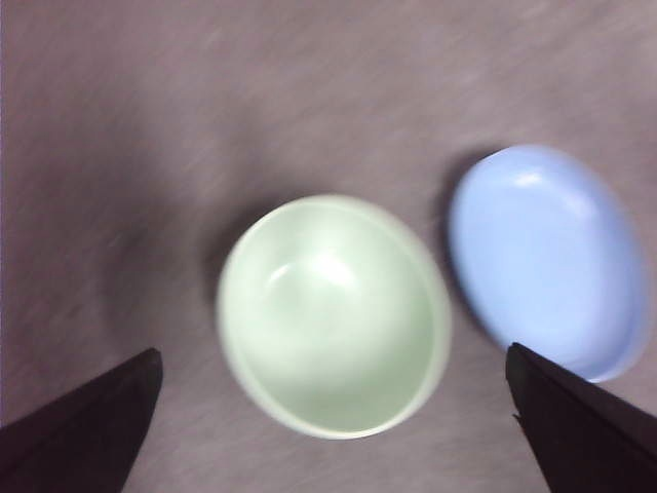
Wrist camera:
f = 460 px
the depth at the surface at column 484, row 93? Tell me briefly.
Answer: 18.0 inches from the camera.
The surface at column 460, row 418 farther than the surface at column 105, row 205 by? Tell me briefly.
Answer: It's 1.9 inches farther away.
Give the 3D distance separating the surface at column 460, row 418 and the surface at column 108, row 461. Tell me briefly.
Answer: They're about 11.2 inches apart.
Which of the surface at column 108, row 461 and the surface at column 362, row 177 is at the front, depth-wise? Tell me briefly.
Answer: The nearer one is the surface at column 108, row 461.
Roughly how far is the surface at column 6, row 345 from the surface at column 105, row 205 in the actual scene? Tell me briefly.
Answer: That's roughly 3.7 inches.
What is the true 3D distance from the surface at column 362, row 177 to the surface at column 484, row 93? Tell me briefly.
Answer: Straight line: 7.0 inches.
